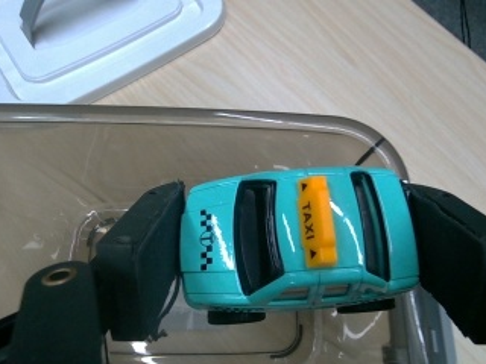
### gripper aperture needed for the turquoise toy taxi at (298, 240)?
approx. 3.2 cm

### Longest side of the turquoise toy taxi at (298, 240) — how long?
approx. 5.5 cm

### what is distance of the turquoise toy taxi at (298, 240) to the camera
approx. 7.1 cm

